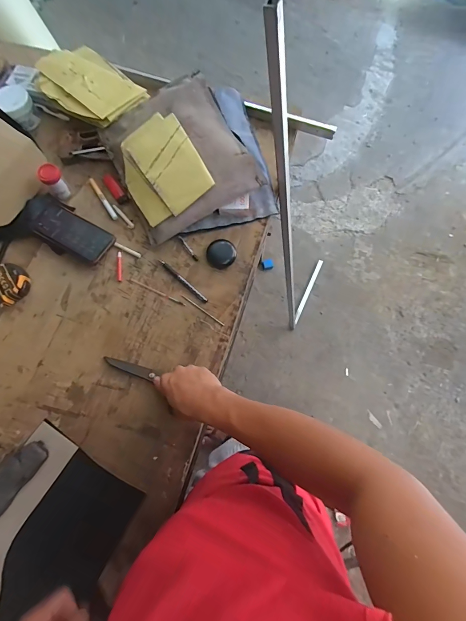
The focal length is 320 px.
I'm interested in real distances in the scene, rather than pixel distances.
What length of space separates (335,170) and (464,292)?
943 mm

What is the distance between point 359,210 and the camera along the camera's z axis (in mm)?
1751

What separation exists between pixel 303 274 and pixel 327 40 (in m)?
1.631

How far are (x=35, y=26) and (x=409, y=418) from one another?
2001mm

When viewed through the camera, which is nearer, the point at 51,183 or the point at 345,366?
the point at 51,183

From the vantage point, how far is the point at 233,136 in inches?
26.18

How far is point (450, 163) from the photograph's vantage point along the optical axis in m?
1.852

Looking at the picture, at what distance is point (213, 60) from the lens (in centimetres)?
189.5

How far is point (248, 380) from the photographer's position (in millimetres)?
1502

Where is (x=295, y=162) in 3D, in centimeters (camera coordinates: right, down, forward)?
(34.1, -81.1, 175.6)

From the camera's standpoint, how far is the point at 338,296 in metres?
1.604

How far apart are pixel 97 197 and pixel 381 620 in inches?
31.11

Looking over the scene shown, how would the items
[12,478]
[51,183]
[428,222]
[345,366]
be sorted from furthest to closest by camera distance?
[428,222] > [345,366] > [51,183] > [12,478]

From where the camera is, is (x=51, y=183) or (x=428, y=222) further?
(x=428, y=222)

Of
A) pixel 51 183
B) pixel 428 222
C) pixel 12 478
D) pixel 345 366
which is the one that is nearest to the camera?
pixel 12 478

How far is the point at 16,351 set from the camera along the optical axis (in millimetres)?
638

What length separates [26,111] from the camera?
0.773m

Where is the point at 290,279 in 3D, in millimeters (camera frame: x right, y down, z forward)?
(187, -103, 1052)

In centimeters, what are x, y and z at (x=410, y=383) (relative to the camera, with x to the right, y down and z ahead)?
(80.6, 33.3, 146.1)

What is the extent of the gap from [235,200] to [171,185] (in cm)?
13.2

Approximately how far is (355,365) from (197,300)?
3.598 feet

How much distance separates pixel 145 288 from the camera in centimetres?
66.0

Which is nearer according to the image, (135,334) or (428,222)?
(135,334)
